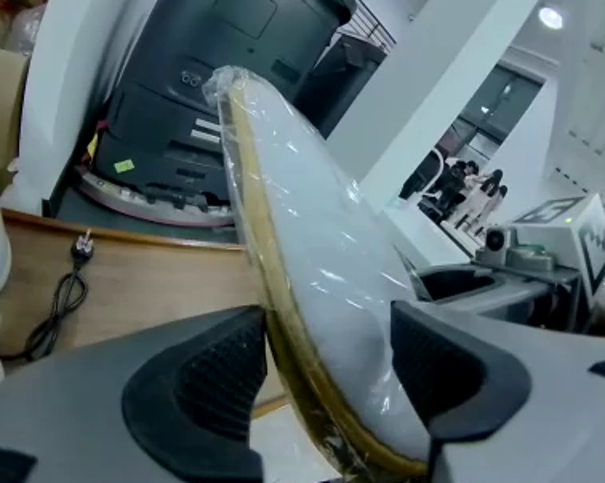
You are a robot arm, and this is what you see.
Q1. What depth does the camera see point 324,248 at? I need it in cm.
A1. I'd say 10.5 centimeters.

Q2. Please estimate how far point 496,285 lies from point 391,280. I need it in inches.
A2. About 3.2 inches apart.

